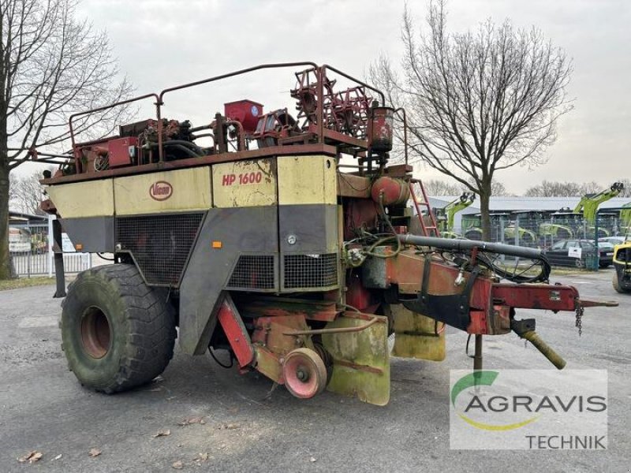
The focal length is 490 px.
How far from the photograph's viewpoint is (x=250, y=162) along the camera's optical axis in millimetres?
4273

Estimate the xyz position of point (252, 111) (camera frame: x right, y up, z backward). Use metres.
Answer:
(-0.66, 1.30, -5.11)

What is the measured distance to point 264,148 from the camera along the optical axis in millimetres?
4164

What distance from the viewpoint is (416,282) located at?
14.5 feet

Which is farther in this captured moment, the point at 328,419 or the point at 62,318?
the point at 62,318

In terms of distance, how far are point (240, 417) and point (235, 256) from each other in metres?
1.41

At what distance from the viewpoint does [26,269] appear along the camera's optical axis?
19125mm

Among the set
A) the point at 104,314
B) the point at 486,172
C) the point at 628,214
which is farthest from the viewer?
the point at 628,214

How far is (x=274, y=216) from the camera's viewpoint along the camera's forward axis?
4168 millimetres

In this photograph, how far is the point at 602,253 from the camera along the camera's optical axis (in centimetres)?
1889

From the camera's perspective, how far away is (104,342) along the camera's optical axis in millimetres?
5262

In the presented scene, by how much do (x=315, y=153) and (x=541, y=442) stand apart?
2878 millimetres

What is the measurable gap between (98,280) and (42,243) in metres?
20.6

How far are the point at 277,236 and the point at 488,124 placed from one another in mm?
13486

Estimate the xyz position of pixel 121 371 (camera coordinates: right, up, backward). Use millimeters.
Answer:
(-1843, -1282, -4652)

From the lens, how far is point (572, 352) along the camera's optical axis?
638 cm

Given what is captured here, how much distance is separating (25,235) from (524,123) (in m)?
19.9

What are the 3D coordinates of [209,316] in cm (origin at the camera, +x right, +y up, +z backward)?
(-97, -73, -450)

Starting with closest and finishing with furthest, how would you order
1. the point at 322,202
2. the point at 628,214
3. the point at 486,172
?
the point at 322,202, the point at 486,172, the point at 628,214

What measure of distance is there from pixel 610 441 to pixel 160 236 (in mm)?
4231

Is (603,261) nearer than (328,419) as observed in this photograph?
No

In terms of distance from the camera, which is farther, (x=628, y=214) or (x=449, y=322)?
(x=628, y=214)

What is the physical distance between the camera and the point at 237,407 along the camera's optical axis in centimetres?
454
